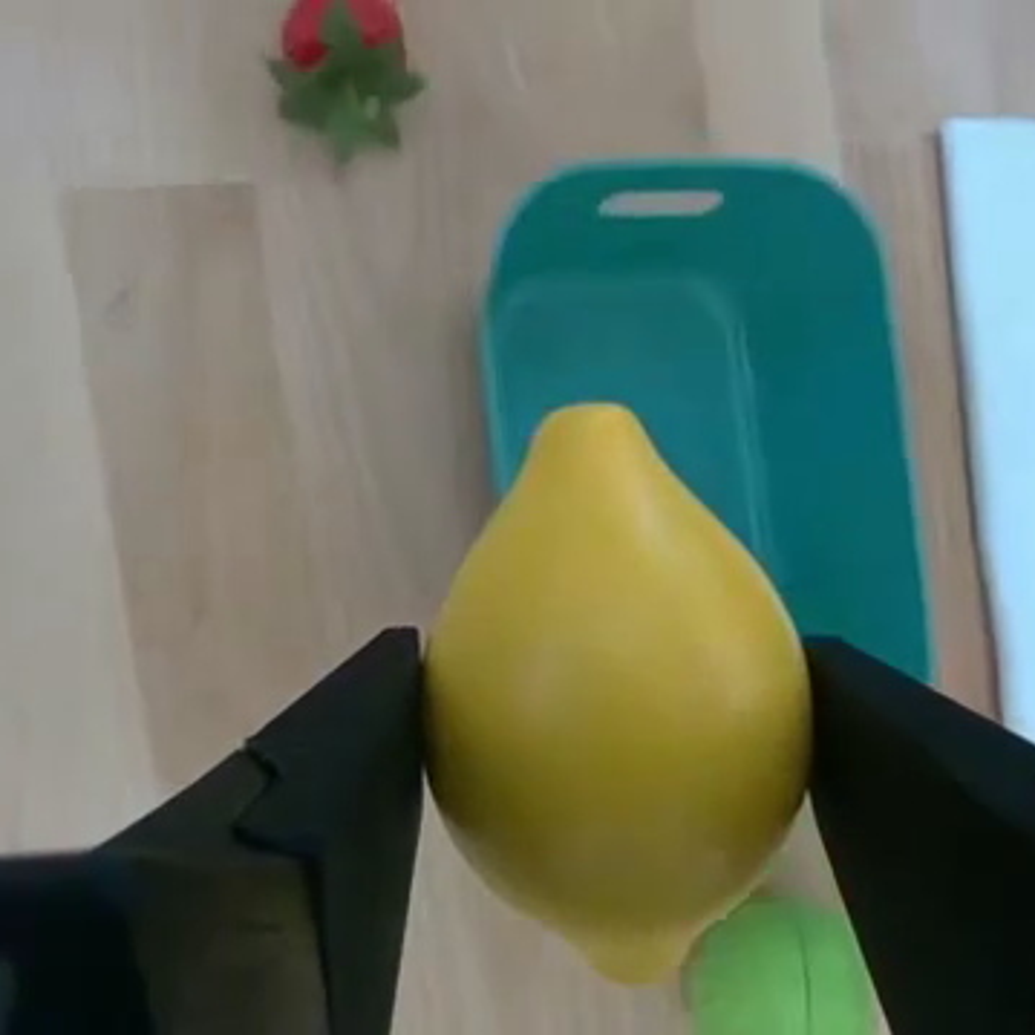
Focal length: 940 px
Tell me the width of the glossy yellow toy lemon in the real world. 4.3 cm
